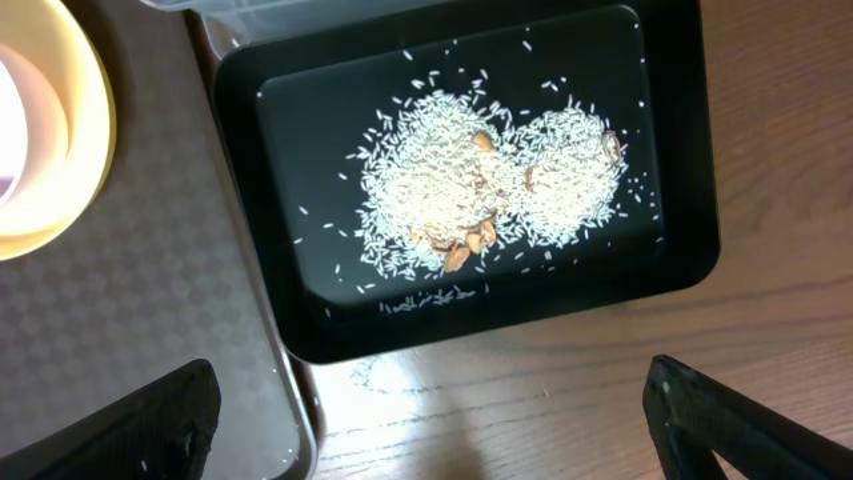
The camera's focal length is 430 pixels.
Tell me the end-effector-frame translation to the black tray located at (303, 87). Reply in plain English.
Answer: To touch the black tray, the robot must shift its gripper 7.6 centimeters left, 4.5 centimeters up and 21.3 centimeters forward.
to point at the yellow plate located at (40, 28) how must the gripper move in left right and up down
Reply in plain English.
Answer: For a straight-on approach to the yellow plate, shift the end effector 22.6 centimeters left and 7.8 centimeters up.
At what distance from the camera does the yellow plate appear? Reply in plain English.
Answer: Seen from the camera, the yellow plate lies at a depth of 25.2 centimeters.
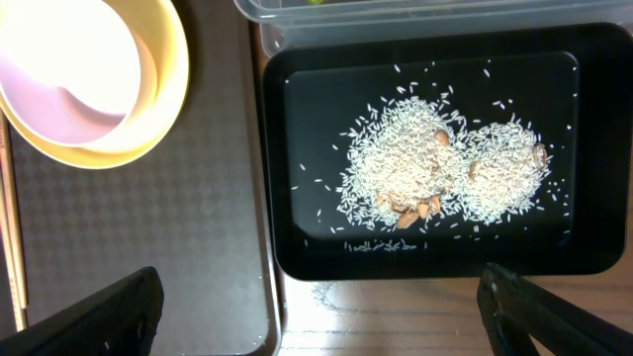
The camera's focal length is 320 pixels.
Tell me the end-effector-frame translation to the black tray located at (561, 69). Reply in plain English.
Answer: To touch the black tray, the robot must shift its gripper 20.6 centimeters right, 4.2 centimeters up and 20.9 centimeters forward.
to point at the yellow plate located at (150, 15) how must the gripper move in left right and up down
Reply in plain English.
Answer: For a straight-on approach to the yellow plate, shift the end effector 14.4 centimeters left and 8.4 centimeters up.
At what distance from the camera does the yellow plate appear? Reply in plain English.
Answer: Seen from the camera, the yellow plate lies at a depth of 27.9 centimeters.
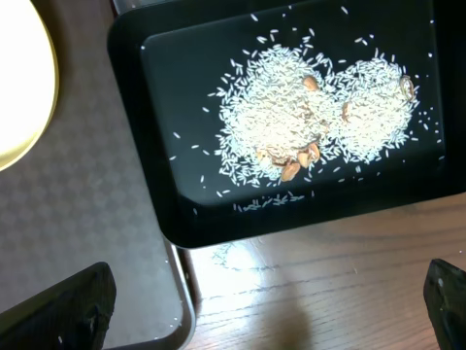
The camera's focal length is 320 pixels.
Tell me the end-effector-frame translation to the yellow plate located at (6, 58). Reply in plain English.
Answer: To touch the yellow plate, the robot must shift its gripper 21.4 centimeters left, 5.0 centimeters up and 20.1 centimeters forward.
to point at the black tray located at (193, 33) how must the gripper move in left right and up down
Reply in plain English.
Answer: For a straight-on approach to the black tray, shift the end effector 5.9 centimeters left and 6.8 centimeters up.
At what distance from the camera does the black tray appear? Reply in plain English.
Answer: Seen from the camera, the black tray lies at a depth of 26.2 centimeters.
